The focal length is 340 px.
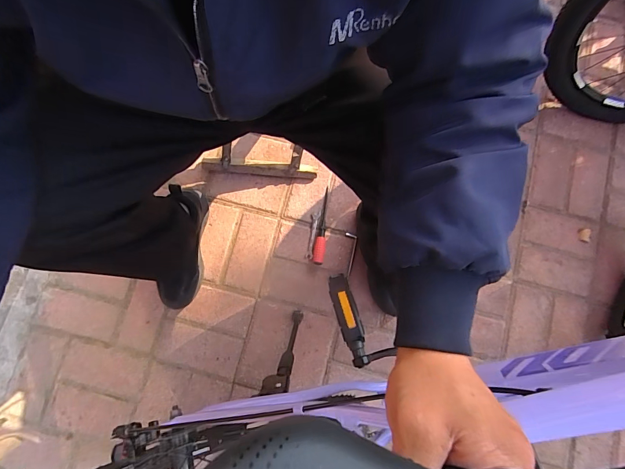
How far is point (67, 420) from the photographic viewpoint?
0.771m

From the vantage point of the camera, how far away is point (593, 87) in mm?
897

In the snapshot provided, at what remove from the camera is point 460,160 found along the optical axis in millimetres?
255

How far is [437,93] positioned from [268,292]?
25.55 inches

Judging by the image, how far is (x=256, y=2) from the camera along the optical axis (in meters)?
0.219

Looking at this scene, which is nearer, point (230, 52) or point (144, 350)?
point (230, 52)

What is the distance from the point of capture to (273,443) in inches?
4.70

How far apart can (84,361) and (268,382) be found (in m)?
0.491

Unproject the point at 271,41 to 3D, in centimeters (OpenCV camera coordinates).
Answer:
(-2.9, -13.3, 23.6)

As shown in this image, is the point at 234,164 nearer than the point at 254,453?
No

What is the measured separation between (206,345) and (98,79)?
0.670 m

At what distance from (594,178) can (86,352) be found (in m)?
1.325

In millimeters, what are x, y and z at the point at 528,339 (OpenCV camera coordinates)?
(517, 250, 820)

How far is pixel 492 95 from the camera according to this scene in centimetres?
25.5

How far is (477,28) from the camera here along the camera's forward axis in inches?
9.15

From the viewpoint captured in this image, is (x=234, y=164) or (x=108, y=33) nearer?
(x=108, y=33)

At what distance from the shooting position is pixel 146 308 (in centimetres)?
81.8

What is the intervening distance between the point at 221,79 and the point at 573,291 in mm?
960

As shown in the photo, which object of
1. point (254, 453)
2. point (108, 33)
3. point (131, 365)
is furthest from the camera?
point (131, 365)

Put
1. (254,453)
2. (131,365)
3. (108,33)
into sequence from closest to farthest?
(254,453) → (108,33) → (131,365)

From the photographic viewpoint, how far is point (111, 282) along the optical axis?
826mm

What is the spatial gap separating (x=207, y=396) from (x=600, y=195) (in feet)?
3.558

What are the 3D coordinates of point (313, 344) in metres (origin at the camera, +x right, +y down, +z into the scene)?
(0.002, 0.259, 0.803)
